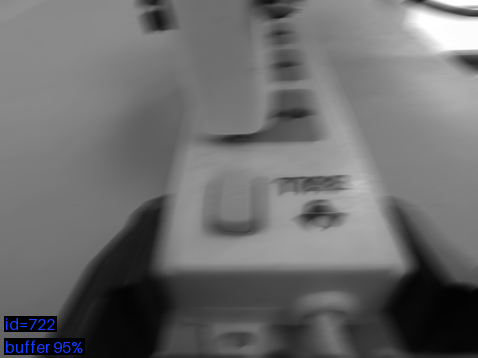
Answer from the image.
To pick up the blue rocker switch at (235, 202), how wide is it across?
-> 1.1 centimeters
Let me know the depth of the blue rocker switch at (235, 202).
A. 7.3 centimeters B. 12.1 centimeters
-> A.
